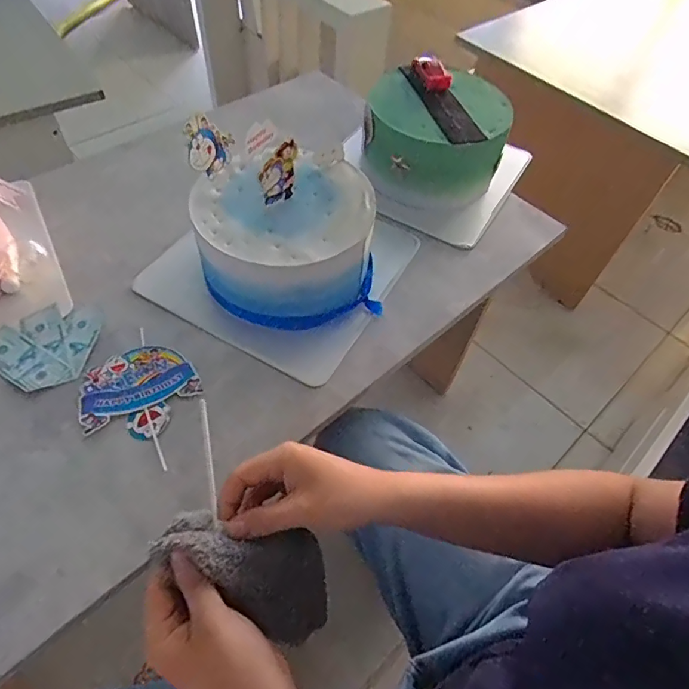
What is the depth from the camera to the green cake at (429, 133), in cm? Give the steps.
Edges: (430, 57), (430, 208)
True span across the view ~ 21.1 cm
Apparent span = 208 - 57 = 151 px
Focal length ~ 480 px
Distance from the camera = focal length * true span / apparent span = 480 * 21.1 / 151 = 67.1 cm
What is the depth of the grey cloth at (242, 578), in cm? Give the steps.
Edges: (173, 518), (326, 621)
True span across the view ~ 11.8 cm
Apparent span = sqrt((326 - 173)**2 + (621 - 518)**2) = 184 px
Distance from the camera = focal length * true span / apparent span = 480 * 11.8 / 184 = 30.8 cm
